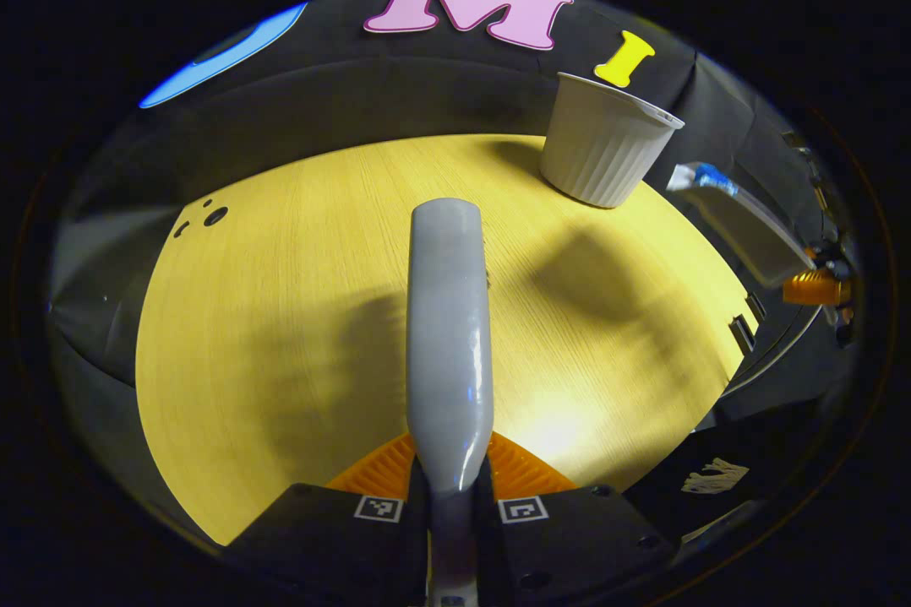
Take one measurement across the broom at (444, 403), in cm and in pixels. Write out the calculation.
Physical size ≈ 3.6 cm
Edge pixels: (407, 403), (493, 403)
Size in pixels = 493 − 407 = 86 px
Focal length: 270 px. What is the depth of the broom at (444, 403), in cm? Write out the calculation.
Distance from the camera = focal length × physical size ÷ size in pixels = 270 × 3.6 ÷ 86 = 11.3 cm
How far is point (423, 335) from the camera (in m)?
0.115
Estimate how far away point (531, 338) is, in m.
0.257
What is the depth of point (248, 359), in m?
0.214
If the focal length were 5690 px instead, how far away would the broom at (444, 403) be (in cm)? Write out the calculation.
Distance from the camera = focal length × physical size ÷ size in pixels = 5690 × 3.6 ÷ 86 = 238.2 cm
